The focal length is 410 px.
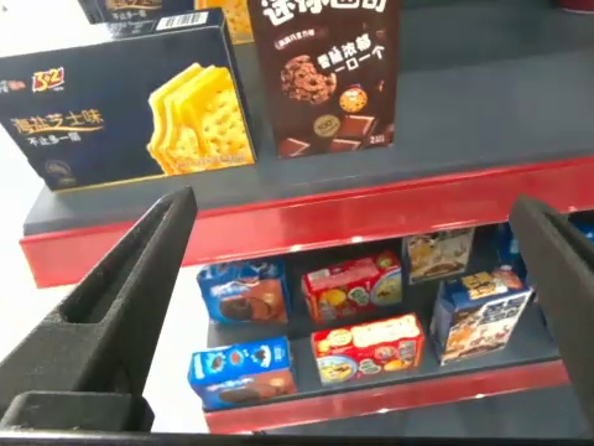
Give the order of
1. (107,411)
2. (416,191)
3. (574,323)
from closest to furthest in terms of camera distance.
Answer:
(107,411) < (574,323) < (416,191)

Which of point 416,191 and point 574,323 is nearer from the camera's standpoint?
point 574,323

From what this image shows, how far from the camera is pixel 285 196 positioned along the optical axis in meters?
0.29

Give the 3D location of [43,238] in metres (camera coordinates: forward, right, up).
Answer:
(0.297, -0.180, -0.011)

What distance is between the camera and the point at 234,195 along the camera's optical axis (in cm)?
29.5

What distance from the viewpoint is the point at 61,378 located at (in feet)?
0.22

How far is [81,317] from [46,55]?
0.793ft

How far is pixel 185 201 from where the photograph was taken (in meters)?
0.12

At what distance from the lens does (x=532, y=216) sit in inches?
4.26

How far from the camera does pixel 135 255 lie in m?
0.10

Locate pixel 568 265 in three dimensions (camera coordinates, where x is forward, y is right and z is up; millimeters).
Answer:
(92, 65, -10)

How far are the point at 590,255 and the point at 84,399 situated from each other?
109 millimetres

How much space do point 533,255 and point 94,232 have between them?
11.14 inches

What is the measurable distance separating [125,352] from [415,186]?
0.24 m

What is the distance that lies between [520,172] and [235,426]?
1.722 ft

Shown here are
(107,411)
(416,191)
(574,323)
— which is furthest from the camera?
(416,191)

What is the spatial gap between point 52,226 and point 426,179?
272 millimetres

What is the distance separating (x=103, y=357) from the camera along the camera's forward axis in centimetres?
7.5

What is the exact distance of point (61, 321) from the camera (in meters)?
0.08

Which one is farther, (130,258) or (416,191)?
(416,191)

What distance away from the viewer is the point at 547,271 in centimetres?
10.1

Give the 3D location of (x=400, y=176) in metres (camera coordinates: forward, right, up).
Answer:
(0.290, 0.075, 0.034)
